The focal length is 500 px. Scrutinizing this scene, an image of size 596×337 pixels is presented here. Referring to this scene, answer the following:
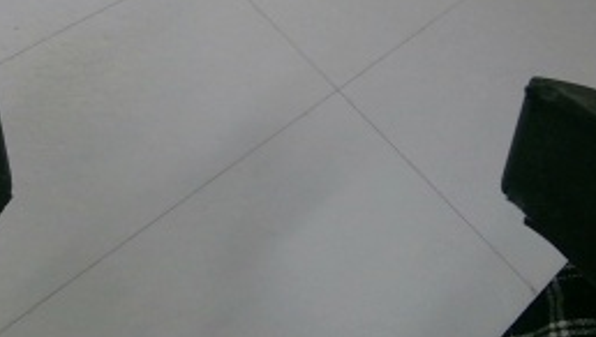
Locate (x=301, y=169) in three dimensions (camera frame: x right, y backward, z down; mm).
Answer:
(1, -201, 0)

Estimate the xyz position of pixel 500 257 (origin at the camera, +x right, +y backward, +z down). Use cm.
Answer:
(7.6, -20.6, 3.4)

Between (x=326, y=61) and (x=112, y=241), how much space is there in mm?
120

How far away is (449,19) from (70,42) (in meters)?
0.176

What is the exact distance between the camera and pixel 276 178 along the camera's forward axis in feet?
0.648

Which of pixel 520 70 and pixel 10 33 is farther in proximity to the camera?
pixel 520 70

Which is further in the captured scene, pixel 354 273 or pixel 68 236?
pixel 354 273

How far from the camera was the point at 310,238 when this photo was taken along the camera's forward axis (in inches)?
7.53

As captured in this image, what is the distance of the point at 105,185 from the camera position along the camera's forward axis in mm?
180

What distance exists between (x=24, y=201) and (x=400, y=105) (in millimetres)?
158

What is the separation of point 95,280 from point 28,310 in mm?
23

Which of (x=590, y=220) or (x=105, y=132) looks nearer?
(x=590, y=220)

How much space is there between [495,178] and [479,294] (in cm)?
4.9

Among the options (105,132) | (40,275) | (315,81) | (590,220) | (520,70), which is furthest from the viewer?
(520,70)

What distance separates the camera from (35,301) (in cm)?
16.0

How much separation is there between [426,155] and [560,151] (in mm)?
134

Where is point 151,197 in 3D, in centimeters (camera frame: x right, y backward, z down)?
(-5.5, -18.3, 1.1)

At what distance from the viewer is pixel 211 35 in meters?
0.217

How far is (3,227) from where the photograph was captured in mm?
166

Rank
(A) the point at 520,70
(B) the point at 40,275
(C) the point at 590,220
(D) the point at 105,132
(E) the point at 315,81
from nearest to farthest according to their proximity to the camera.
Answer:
(C) the point at 590,220
(B) the point at 40,275
(D) the point at 105,132
(E) the point at 315,81
(A) the point at 520,70

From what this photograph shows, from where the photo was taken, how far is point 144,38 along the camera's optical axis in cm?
20.9

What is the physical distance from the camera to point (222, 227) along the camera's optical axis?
0.185 m

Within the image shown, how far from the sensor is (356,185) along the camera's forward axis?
0.204 metres
